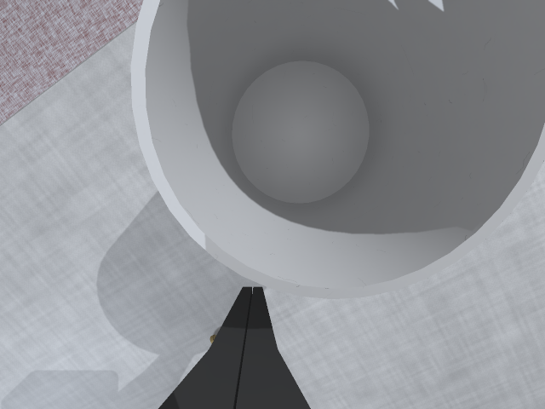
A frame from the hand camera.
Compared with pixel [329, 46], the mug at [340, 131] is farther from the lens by 3.0 cm.
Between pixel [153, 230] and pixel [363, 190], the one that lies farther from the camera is pixel [153, 230].
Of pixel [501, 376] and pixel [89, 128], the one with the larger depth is pixel [501, 376].
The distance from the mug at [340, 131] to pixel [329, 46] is 4.6 cm.
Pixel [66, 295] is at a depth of 17.8 cm.
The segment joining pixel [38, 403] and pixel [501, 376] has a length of 37.9 cm.
